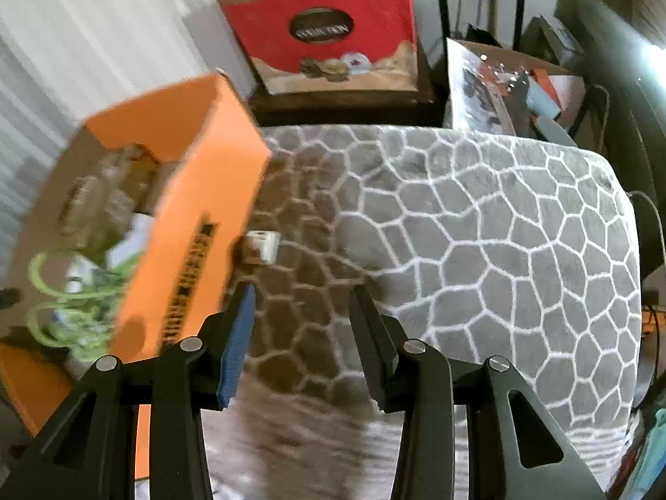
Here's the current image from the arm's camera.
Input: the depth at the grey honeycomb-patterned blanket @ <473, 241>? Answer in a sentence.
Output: Along the camera's viewing axis, the grey honeycomb-patterned blanket @ <473, 241> is 17.7 centimeters out.
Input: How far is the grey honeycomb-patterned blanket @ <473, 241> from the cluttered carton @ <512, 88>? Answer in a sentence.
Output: From the grey honeycomb-patterned blanket @ <473, 241> to the cluttered carton @ <512, 88> it is 44.8 centimeters.
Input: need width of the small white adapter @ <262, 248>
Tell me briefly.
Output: Measured across, the small white adapter @ <262, 248> comes to 2.7 centimeters.
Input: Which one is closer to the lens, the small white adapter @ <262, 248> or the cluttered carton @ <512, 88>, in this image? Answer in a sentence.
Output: Looking at the small white adapter @ <262, 248> and the cluttered carton @ <512, 88>, the camera sits closer to the small white adapter.
